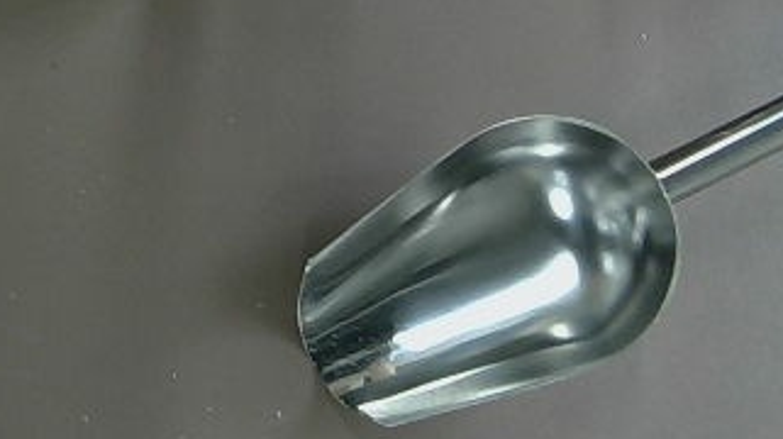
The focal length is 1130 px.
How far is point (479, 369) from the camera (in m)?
0.433
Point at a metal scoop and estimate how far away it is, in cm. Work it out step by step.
Location: (520, 259)
Opposite edges: (535, 118), (653, 315)
Apparent span = √((653 - 535)² + (315 - 118)²) = 230 px
Real span ≈ 8.7 cm
Distance = focal length × real span / apparent span = 1130 × 8.7 / 230 = 42.7 cm
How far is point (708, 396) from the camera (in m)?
0.456
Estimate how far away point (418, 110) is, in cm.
48.1
